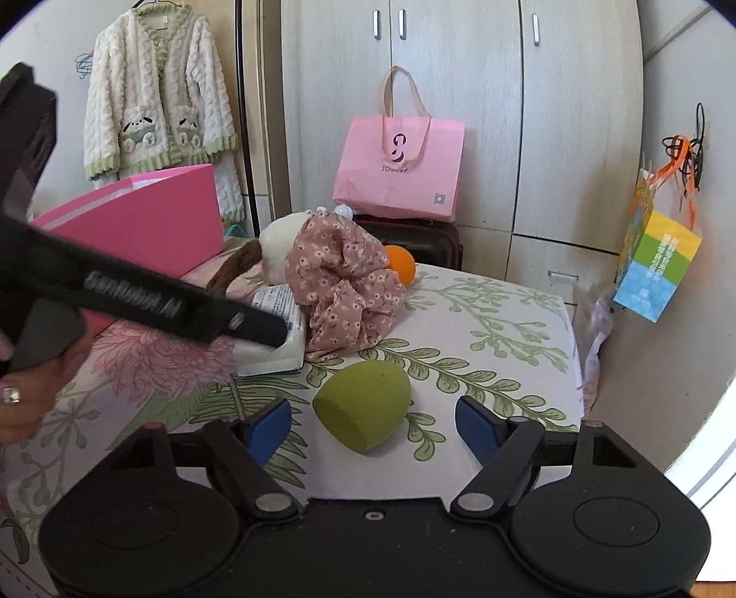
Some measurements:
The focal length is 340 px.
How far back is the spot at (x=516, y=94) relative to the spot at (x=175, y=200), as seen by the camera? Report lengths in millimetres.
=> 375
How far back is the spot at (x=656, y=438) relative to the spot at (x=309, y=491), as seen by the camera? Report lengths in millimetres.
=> 282
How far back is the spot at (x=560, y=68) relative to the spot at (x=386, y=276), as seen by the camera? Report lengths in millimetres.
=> 352
